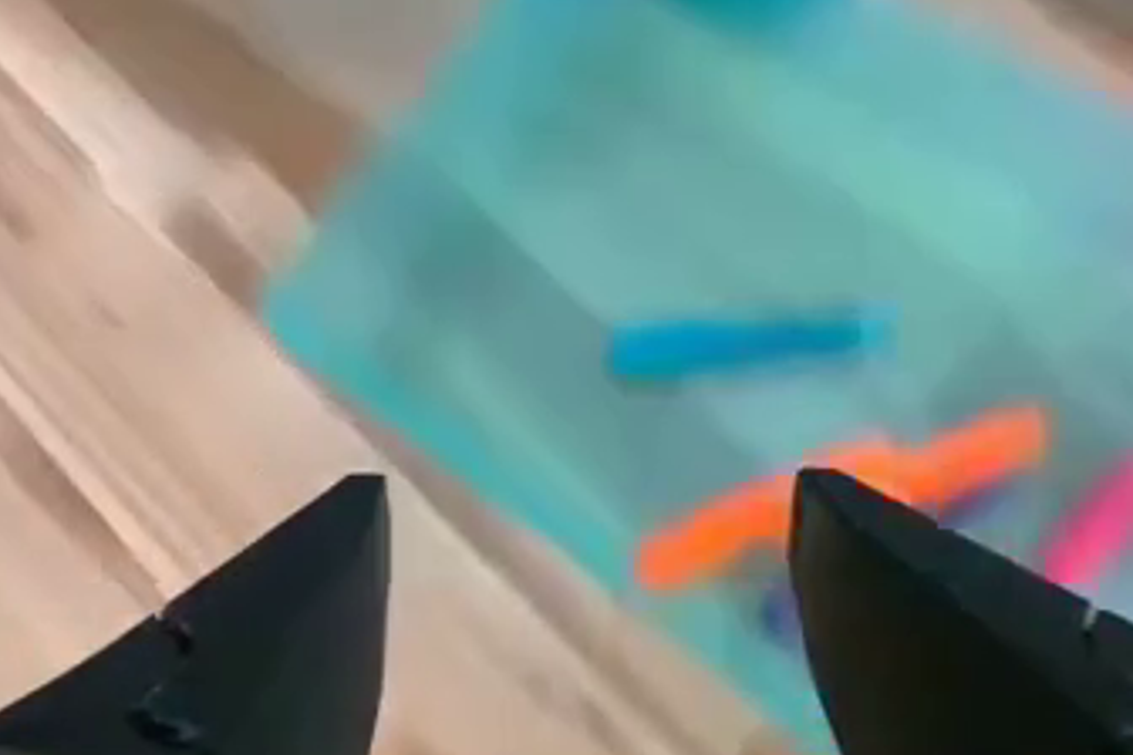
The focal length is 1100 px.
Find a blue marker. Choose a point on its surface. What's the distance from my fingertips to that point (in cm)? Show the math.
Where the fingertips would meet: pixel (604, 514), depth ≈ 10.9 cm
Blue marker: pixel (669, 348), depth ≈ 36.3 cm
Forward = object depth − fingertip depth = 36.3 − 10.9 = 25.4 cm
Right of the fingertips ≈ 4.6 cm
Down from the fingertips ≈ -1.2 cm
Total distance = √(forward² + right² + down²) = √(25.4² + 4.6² + (-1.2)²) = 25.8 cm
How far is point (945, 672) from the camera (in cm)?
7.6
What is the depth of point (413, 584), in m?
0.362
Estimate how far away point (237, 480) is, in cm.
38.3
